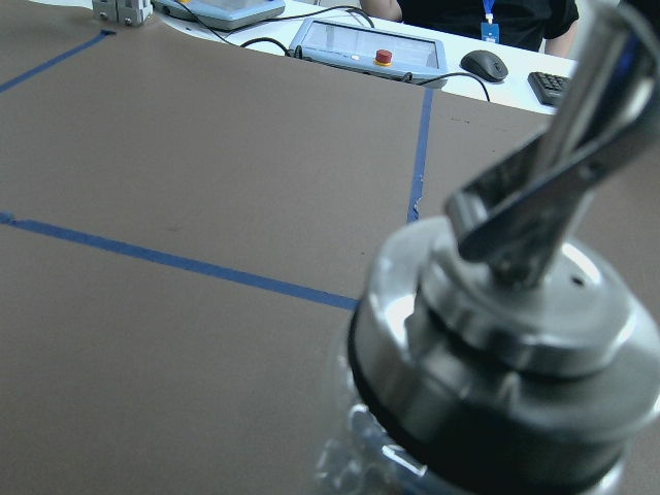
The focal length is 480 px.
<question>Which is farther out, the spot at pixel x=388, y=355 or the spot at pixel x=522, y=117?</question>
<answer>spot at pixel x=522, y=117</answer>
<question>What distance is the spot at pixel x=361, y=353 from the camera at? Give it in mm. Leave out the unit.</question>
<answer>81</answer>
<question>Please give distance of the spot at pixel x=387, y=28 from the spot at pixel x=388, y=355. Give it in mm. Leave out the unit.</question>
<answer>1167</answer>
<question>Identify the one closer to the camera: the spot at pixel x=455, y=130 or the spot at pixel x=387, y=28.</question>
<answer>spot at pixel x=455, y=130</answer>
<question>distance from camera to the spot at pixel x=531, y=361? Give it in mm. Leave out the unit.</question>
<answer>69</answer>
